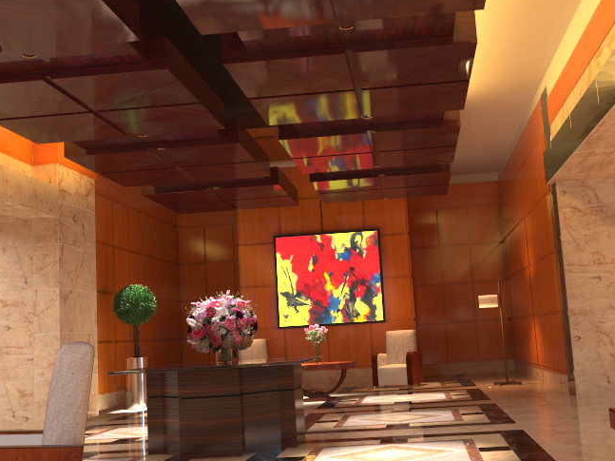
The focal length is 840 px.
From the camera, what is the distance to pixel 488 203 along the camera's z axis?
1769 centimetres

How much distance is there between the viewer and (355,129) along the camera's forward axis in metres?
9.96

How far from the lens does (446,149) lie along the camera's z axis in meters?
11.1

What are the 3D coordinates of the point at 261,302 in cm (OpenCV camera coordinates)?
(-85, 135, 1582)

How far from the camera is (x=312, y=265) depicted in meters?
15.7

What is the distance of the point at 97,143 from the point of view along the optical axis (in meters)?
10.2

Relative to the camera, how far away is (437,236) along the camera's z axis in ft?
58.2

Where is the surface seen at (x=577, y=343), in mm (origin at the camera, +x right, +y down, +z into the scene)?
(3389, 1420, 10459)

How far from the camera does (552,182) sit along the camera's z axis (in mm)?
10856

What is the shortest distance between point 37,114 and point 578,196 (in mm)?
6577

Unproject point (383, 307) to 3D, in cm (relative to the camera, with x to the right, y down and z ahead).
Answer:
(140, 141, 1544)

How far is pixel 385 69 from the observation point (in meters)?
7.57

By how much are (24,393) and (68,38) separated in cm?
635

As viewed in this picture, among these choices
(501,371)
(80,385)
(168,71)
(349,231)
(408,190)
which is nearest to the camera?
(80,385)

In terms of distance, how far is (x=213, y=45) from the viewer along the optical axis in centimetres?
925

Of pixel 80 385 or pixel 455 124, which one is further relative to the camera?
pixel 455 124

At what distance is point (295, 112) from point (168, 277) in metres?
9.37

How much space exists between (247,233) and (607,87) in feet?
31.6

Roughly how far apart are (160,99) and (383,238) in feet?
26.7

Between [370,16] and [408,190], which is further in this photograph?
[408,190]

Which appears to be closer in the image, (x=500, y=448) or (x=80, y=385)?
(x=80, y=385)

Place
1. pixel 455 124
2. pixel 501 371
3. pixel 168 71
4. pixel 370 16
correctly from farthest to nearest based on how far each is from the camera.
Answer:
pixel 501 371
pixel 455 124
pixel 168 71
pixel 370 16

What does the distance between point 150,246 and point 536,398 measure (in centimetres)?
861
